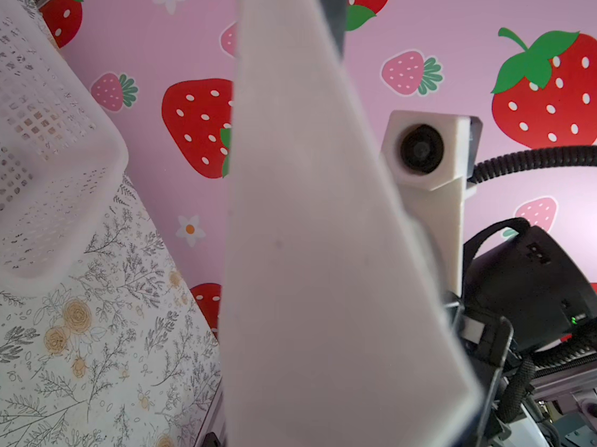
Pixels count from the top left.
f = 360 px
From this vantage point, how far off is the surface at column 203, row 184?
Options: 672 mm | 7044 mm | 3219 mm | 1471 mm
-> 672 mm
From this vantage point, how far off is the surface at column 466, row 163?
Options: 77 mm | 280 mm | 146 mm
-> 146 mm
From this vantage point, how far off is the surface at column 87, row 194?
Options: 381 mm | 1360 mm | 720 mm
-> 381 mm
From this vantage point, how far off is the surface at column 165, row 30?
Options: 427 mm | 609 mm | 300 mm | 210 mm
-> 609 mm
From this vantage point, how far off is the surface at column 69, row 309?
Options: 94 mm | 196 mm | 854 mm | 409 mm
-> 409 mm
